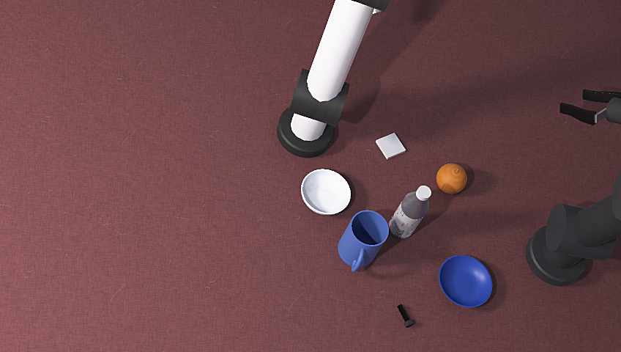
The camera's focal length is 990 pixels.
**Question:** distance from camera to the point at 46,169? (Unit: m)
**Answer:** 2.15 meters

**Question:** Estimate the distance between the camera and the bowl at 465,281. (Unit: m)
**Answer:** 2.23 meters

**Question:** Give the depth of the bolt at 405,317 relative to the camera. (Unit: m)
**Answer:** 2.15 meters

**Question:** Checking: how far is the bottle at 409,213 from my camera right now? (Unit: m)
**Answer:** 2.14 meters

